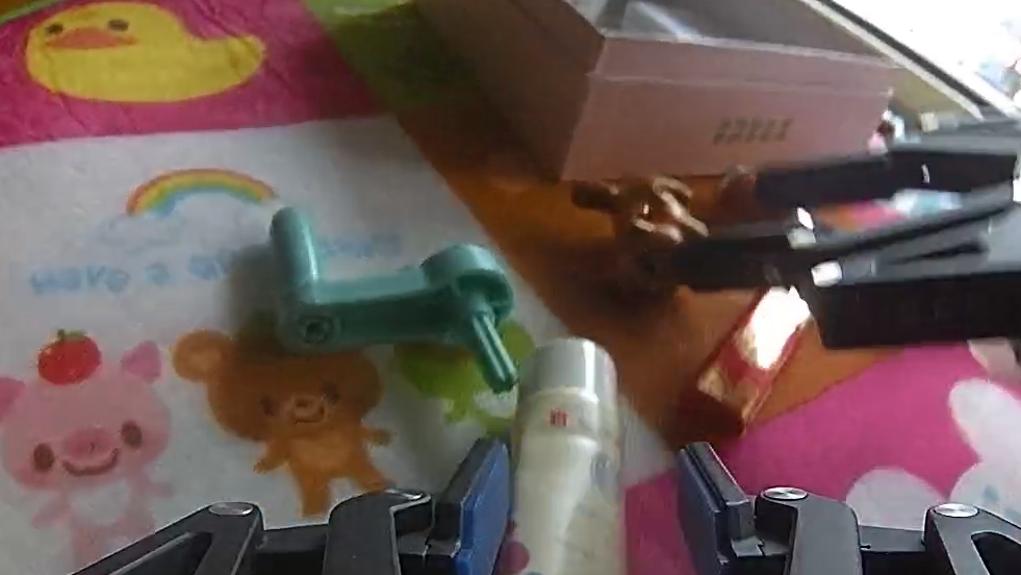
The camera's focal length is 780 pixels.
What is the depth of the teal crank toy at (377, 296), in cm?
22.6
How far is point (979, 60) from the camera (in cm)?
226.1
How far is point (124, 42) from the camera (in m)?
0.319
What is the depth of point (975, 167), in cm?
24.5
